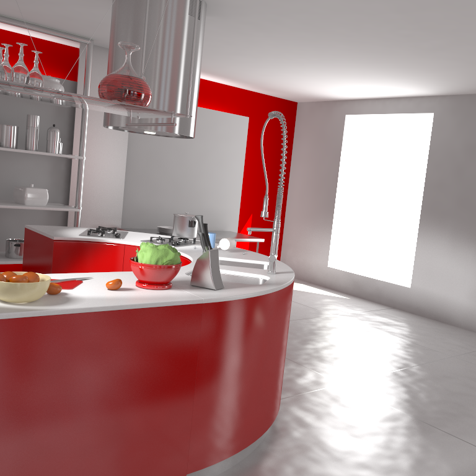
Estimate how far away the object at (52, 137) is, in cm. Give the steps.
Opposite edges: (54, 124), (53, 153)
Real span ≈ 27.7 cm
Span in pixels = √((54 - 53)² + (153 - 124)²) = 29 px
Focal length ≈ 550 px
Distance = focal length · real span / span in pixels = 550 · 27.7 / 29 = 525.3 cm
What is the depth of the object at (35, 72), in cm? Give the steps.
Opposite edges: (41, 52), (34, 86)
Real span ≈ 12.6 cm
Span in pixels = √((41 - 34)² + (86 - 52)²) = 35 px
Distance = focal length · real span / span in pixels = 550 · 12.6 / 35 = 198.0 cm
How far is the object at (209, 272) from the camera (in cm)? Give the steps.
Opposite edges: (211, 249), (211, 289)
Real span ≈ 18.9 cm
Span in pixels = 289 - 249 = 40 px
Distance = focal length · real span / span in pixels = 550 · 18.9 / 40 = 259.9 cm
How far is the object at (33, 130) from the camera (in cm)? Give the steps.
Opposite edges: (33, 115), (31, 150)
Real span ≈ 33.3 cm
Span in pixels = √((33 - 31)² + (150 - 115)²) = 35 px
Distance = focal length · real span / span in pixels = 550 · 33.3 / 35 = 523.3 cm
